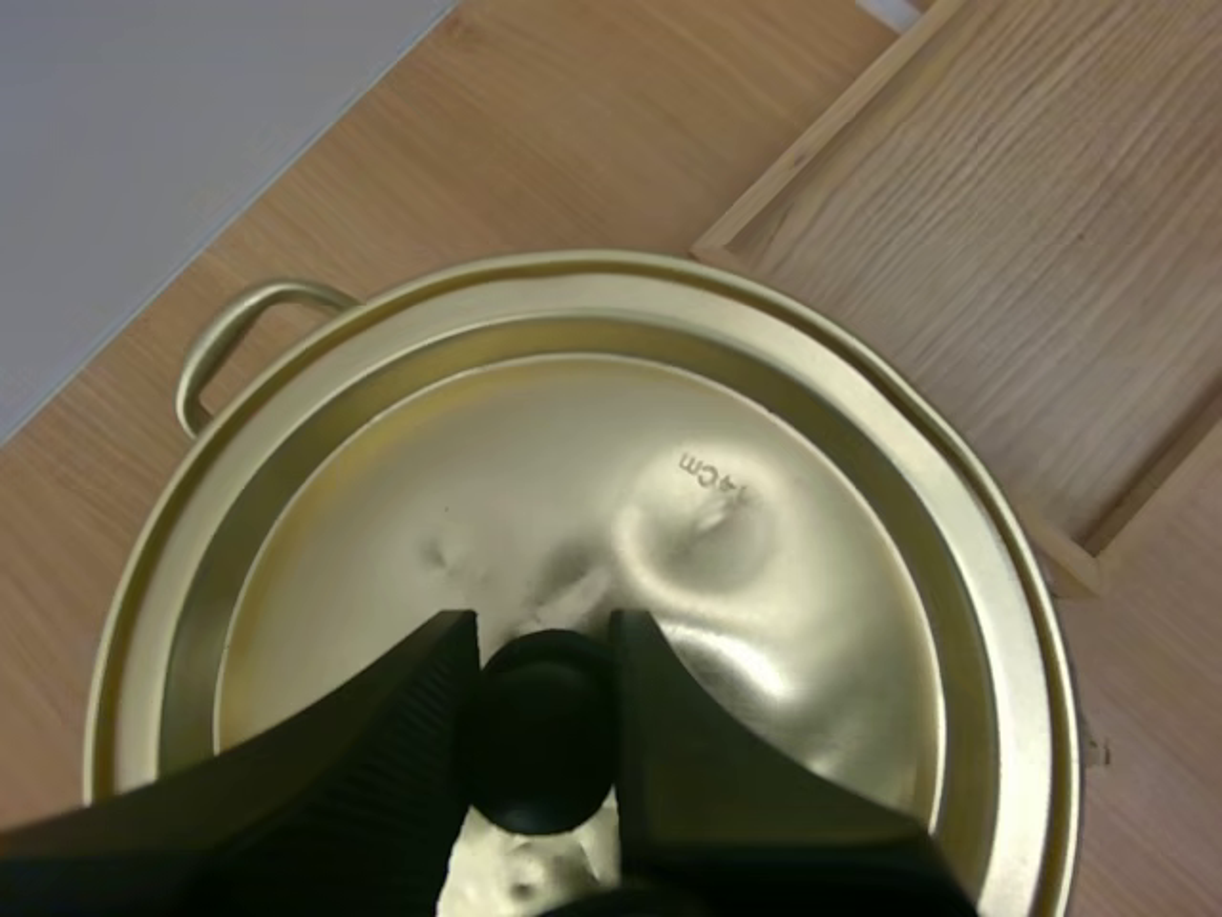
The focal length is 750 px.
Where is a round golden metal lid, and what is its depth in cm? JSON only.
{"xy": [541, 440], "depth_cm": 14.4}
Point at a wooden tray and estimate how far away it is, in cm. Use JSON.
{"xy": [999, 209], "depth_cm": 24.7}
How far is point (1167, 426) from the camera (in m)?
0.230
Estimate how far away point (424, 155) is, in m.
0.279
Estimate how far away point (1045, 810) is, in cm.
11.9
